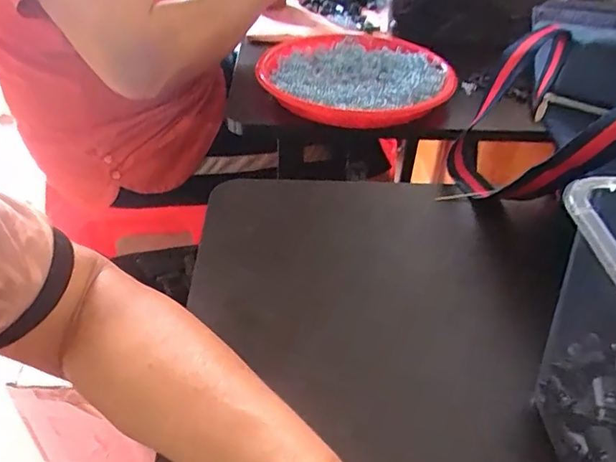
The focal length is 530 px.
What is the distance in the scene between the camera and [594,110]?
444 millimetres

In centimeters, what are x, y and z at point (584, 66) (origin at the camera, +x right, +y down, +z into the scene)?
(22.9, -13.6, 44.4)

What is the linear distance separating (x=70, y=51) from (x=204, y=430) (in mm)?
670

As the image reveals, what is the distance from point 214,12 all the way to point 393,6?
11.45 inches

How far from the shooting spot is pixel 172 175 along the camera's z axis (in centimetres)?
86.6

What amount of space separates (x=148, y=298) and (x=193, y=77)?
51.6 centimetres

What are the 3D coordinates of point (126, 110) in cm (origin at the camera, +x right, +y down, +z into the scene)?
(-27.6, -18.4, 80.1)

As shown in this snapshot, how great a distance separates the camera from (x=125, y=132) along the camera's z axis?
818 mm

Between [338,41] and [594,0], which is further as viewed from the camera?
[338,41]

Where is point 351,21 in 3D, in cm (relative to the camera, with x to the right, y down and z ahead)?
(7.1, -34.6, 87.7)

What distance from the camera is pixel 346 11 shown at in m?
0.90

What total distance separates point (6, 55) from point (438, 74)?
593mm

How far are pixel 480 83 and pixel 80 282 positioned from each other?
579 millimetres

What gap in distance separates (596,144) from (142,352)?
0.34 metres

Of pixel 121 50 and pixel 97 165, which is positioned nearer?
pixel 121 50

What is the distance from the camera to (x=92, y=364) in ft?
0.99

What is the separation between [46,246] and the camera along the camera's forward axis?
304 mm

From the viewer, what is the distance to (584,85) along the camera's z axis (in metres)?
0.45

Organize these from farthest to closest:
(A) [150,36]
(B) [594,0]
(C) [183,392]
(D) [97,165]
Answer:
(D) [97,165] → (A) [150,36] → (B) [594,0] → (C) [183,392]

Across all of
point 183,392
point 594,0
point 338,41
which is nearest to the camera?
point 183,392

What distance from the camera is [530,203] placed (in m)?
0.49

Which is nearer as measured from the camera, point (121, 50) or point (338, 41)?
point (121, 50)

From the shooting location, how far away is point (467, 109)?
26.57 inches
